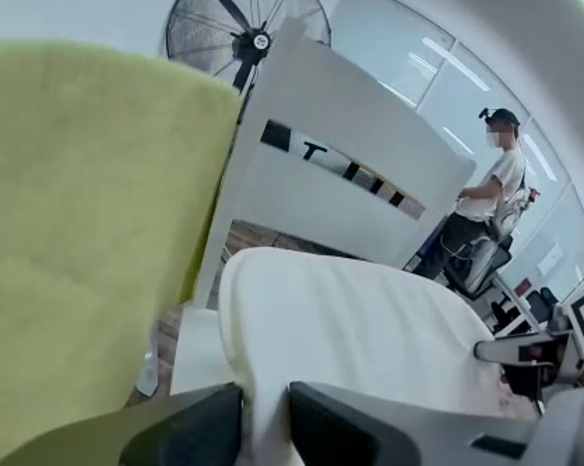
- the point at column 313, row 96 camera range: 22.6 centimetres
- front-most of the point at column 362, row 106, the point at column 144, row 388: the point at column 362, row 106
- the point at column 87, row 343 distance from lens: 10.6 centimetres
